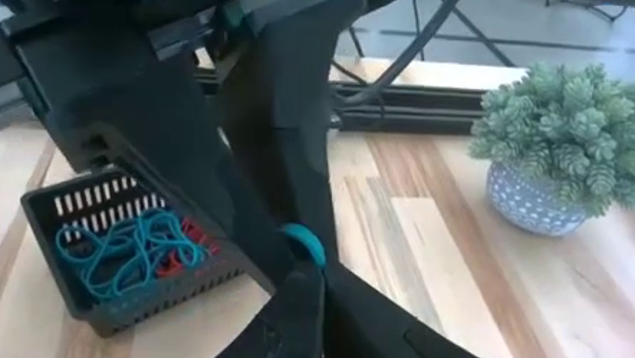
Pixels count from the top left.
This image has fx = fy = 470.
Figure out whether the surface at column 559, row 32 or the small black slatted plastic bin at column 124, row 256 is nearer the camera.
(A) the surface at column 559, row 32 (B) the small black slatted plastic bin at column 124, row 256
(B)

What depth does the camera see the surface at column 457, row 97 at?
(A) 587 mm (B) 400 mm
(A)

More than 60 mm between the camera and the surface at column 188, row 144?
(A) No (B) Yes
(B)

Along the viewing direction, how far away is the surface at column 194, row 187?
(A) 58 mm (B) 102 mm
(B)

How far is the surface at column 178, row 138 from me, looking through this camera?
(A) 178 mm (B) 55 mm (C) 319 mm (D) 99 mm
(D)

